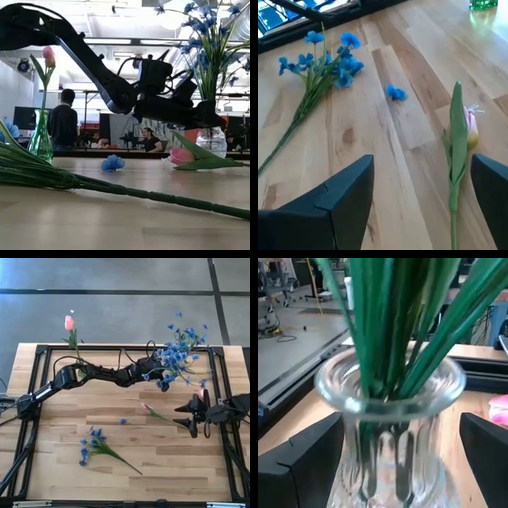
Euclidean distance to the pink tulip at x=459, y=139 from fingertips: 0.128 m
